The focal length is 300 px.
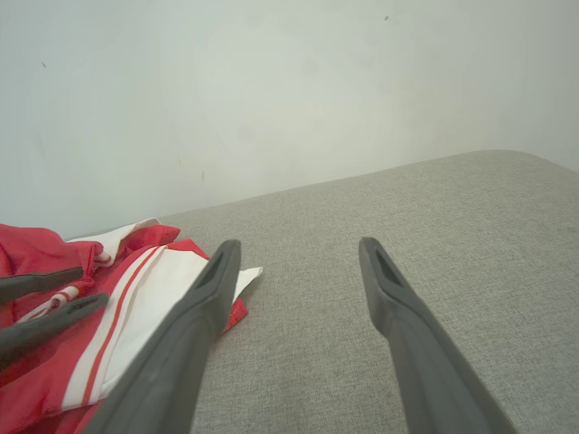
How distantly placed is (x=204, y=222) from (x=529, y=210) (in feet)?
1.210

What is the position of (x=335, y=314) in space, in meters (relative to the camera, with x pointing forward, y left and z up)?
(0.216, -0.034, -0.072)

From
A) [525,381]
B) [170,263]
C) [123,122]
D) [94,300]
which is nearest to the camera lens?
[525,381]

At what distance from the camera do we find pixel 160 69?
1.640 ft

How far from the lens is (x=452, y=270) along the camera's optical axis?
0.227m

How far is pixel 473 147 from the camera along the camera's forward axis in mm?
580

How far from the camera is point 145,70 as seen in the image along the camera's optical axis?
500 mm

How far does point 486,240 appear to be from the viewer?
9.75 inches

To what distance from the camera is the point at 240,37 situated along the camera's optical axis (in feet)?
1.574

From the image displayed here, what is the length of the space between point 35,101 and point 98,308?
49.0 cm

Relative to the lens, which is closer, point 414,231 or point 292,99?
point 414,231

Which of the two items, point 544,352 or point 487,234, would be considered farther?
point 487,234

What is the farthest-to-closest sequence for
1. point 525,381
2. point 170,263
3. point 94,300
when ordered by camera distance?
point 170,263 → point 94,300 → point 525,381

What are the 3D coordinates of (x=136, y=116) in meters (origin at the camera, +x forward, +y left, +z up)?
(0.535, 0.270, 0.178)

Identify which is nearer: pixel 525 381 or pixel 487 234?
pixel 525 381

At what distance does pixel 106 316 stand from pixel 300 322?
0.484 feet

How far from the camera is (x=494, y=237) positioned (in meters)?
0.248

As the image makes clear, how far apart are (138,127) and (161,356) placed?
0.568m

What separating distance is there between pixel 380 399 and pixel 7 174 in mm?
744

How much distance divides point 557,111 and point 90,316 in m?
0.813

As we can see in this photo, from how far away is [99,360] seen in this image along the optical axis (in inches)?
7.87

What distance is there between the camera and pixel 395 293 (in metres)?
0.081

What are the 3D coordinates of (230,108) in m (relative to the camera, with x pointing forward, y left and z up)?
(0.533, 0.105, 0.193)
